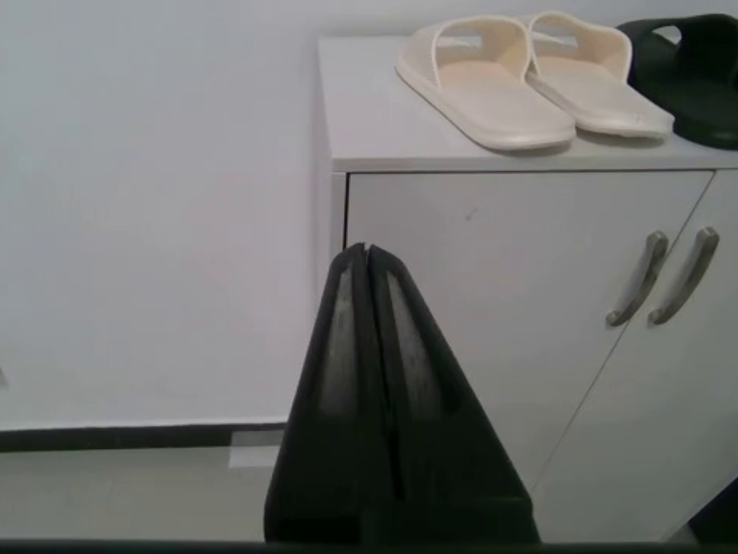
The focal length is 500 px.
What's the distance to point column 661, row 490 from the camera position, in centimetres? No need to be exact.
About 57 cm.

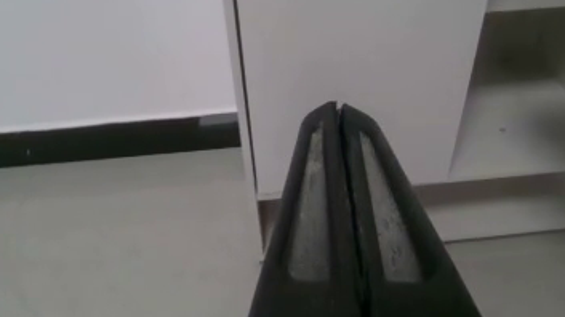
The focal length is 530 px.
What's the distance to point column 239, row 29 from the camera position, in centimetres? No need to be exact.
About 42 cm.

